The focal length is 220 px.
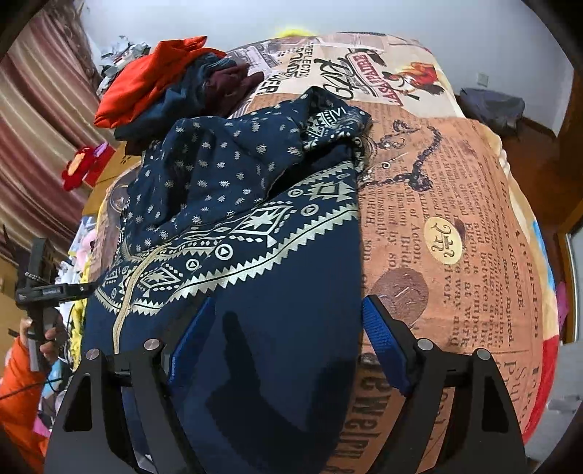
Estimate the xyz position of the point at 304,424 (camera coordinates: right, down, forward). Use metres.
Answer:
(0.010, 0.090, 0.084)

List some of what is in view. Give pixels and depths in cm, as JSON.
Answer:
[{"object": "newspaper-print bedspread", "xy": [455, 219], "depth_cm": 13.1}]

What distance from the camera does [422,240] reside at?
0.13 metres

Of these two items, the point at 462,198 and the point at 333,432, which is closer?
the point at 333,432

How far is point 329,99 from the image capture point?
0.956 ft

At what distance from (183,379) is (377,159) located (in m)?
0.26

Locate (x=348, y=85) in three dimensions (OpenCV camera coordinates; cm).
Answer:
(13.3, -33.0, 37.8)

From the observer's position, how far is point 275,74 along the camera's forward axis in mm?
412

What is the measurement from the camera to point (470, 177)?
0.15 meters

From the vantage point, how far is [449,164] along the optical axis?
0.17m

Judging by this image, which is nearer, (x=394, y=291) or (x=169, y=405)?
(x=169, y=405)

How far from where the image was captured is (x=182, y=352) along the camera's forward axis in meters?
0.07

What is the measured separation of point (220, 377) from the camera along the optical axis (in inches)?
3.95

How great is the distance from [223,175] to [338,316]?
0.681 feet

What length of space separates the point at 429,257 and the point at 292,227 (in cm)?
9.0

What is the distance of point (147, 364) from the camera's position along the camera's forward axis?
0.06 metres

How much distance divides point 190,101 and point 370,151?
0.29 metres

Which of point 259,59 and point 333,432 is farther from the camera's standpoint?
point 259,59
